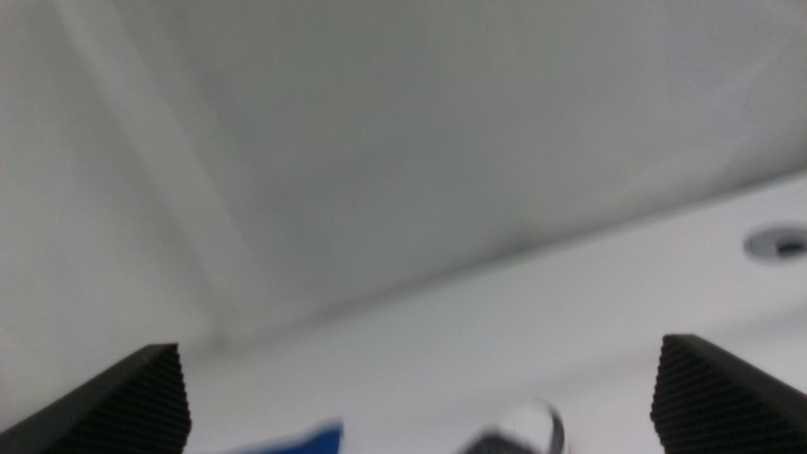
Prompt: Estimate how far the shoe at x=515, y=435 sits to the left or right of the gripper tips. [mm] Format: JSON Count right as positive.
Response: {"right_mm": 63}

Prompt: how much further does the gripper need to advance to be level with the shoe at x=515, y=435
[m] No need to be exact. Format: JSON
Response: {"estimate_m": 0.19}

